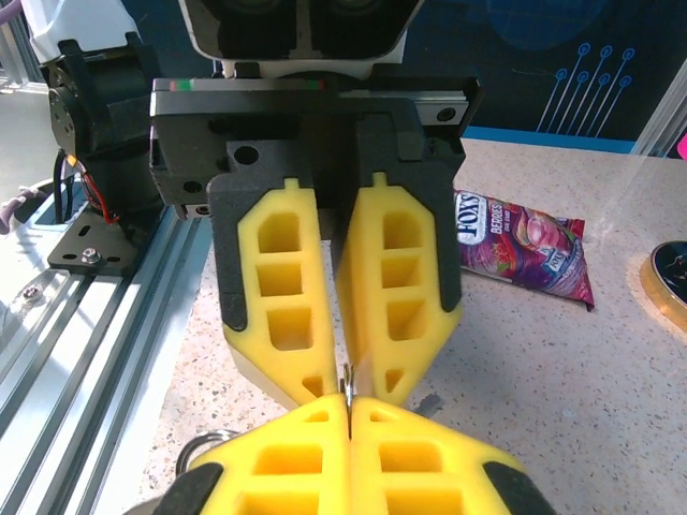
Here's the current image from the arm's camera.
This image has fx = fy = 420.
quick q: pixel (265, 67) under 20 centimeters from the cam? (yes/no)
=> Yes.
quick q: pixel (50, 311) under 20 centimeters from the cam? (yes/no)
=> No.
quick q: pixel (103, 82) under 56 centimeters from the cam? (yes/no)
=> Yes.
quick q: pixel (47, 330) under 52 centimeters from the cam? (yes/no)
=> Yes.
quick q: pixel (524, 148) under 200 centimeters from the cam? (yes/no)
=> Yes.
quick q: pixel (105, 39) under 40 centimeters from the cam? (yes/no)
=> Yes.
